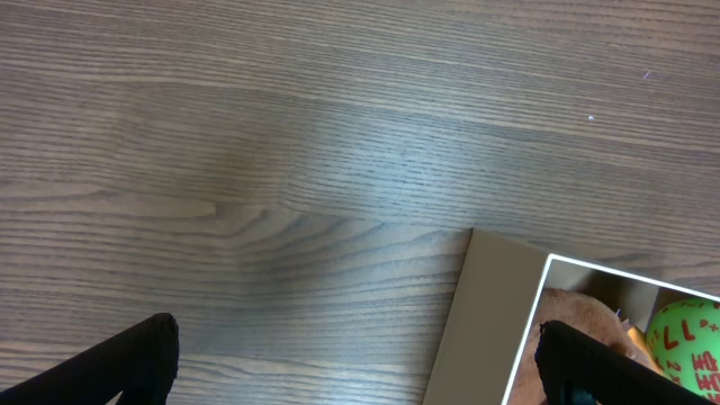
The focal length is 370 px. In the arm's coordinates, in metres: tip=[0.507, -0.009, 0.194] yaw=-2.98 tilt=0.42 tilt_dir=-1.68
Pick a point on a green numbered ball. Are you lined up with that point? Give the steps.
Green numbered ball: at (683, 330)
Going straight down, the gripper lands at: (331, 231)
Gap right in the picture: about 0.217 m
Gap up in the picture: about -0.051 m
Picture right, in the arm's axes = (cos(yaw), sin(yaw)) = (cos(-2.98), sin(-2.98)) = (-0.987, -0.161)
Picture up, in the arm's axes = (-sin(yaw), cos(yaw)) = (0.161, -0.987)
Move = gap right * picture right + gap up * picture up = 0.217 * (-0.987, -0.161) + (-0.051) * (0.161, -0.987) = (-0.222, 0.015) m
Target = tip + move = (0.507, -0.009) + (-0.222, 0.015) = (0.285, 0.006) m
Length of the move = sqrt((-0.222)^2 + 0.015^2) = 0.223 m
Lined up (within 0.02 m)? 0.223 >= 0.02, so no
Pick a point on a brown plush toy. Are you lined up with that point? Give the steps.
Brown plush toy: at (570, 307)
Going straight down, the gripper lands at: (331, 231)
Gap right in the picture: about 0.154 m
Gap up in the picture: about -0.041 m
Picture right, in the arm's axes = (cos(yaw), sin(yaw)) = (cos(-2.98), sin(-2.98)) = (-0.987, -0.161)
Picture up, in the arm's axes = (-sin(yaw), cos(yaw)) = (0.161, -0.987)
Move = gap right * picture right + gap up * picture up = 0.154 * (-0.987, -0.161) + (-0.041) * (0.161, -0.987) = (-0.159, 0.016) m
Target = tip + move = (0.507, -0.009) + (-0.159, 0.016) = (0.348, 0.007) m
Length of the move = sqrt((-0.159)^2 + 0.016^2) = 0.160 m
Lined up (within 0.02 m)? 0.160 >= 0.02, so no
